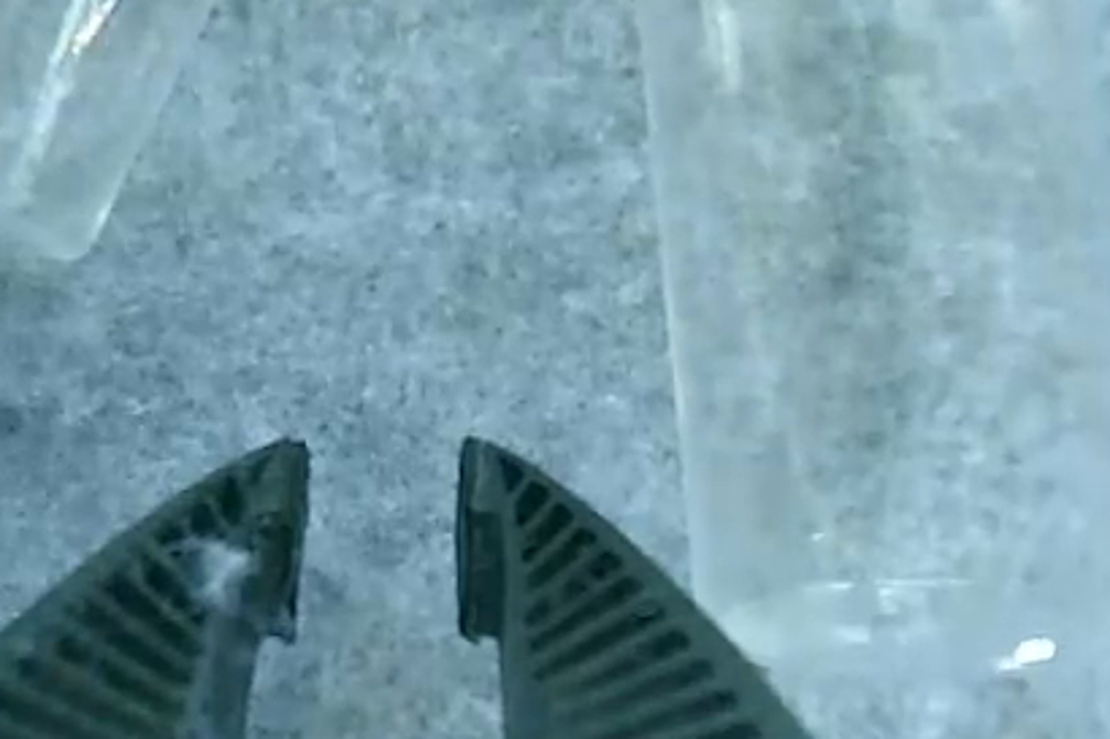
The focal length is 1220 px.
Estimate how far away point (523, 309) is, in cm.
13.7
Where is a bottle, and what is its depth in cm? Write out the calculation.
Position in the image: (924, 494)
Edge pixels: (652, 160), (1097, 116)
Span in the image = sqrt((1097 - 652)^2 + (160 - 116)^2) = 447 px
Real span: about 5.3 cm
Distance from the camera = focal length * real span / span in the image = 1220 * 5.3 / 447 = 14.5 cm
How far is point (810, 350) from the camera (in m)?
0.139
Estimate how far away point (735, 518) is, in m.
0.136
